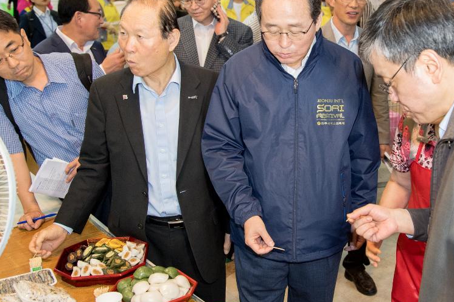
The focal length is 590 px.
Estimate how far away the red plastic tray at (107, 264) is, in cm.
203.3
